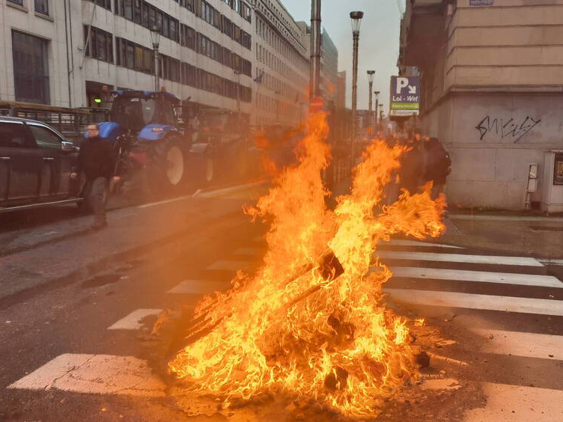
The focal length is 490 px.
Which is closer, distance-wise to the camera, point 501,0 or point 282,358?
point 282,358

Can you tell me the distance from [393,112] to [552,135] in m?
6.70

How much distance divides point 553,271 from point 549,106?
24.5 feet

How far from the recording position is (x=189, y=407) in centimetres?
333

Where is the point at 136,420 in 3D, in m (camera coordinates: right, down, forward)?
(-0.91, 1.32, 3.19)

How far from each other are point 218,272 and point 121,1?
3417 centimetres

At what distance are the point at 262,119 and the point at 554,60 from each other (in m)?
63.4

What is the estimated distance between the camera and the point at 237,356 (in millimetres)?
3665

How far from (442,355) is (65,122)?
46.7ft

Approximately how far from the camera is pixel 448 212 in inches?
488

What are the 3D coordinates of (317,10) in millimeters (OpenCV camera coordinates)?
(631, -3460, 8351)

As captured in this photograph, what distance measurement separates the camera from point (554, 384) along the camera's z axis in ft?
11.6

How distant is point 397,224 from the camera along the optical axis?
30.9 feet

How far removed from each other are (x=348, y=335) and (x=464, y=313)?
191 centimetres

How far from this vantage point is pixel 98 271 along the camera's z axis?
6.84 metres

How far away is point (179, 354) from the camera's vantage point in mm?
4010

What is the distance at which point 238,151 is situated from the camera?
2149cm

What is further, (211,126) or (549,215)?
(211,126)

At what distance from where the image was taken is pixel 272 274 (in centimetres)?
449

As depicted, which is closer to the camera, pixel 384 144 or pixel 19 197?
pixel 19 197

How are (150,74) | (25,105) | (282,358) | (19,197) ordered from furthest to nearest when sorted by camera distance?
(150,74)
(25,105)
(19,197)
(282,358)

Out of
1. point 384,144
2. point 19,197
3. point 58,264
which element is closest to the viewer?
point 58,264

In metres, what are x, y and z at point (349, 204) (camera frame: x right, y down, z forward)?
(0.80, -0.08, 5.72)
